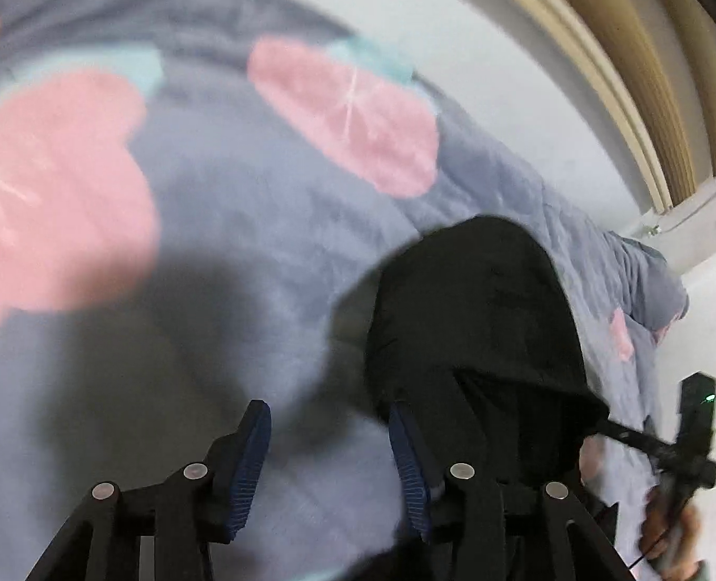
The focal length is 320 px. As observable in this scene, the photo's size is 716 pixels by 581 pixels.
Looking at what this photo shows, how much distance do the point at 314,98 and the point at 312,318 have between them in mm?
196

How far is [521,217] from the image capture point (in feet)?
1.30

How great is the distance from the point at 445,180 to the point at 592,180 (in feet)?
1.57

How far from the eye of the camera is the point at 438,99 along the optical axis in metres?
0.36

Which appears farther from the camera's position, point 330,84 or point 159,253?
point 330,84

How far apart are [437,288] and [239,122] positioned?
0.563 ft

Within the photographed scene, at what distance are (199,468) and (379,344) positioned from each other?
11.3cm

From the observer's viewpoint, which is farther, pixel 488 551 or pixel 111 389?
pixel 111 389

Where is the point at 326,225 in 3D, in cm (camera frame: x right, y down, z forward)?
(-2.0, -4.1, 20.2)

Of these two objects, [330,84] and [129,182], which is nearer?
[129,182]

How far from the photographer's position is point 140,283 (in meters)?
0.12

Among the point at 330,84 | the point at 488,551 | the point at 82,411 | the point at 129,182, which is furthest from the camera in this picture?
the point at 330,84

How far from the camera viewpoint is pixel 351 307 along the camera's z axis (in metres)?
0.19

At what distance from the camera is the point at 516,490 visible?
0.07m

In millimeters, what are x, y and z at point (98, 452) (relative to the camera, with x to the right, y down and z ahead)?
(-101, 61, 84)

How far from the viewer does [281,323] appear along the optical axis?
158 millimetres

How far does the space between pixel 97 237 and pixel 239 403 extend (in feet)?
0.34

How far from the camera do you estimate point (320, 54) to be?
0.27 meters

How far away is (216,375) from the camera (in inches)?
5.05

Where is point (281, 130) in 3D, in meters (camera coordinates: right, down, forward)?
(-0.053, -0.119, 0.213)

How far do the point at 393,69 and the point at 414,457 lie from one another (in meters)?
0.40

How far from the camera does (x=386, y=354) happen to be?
16.1 centimetres

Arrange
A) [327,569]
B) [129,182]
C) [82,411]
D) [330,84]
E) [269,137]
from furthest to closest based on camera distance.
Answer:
[330,84], [269,137], [129,182], [327,569], [82,411]
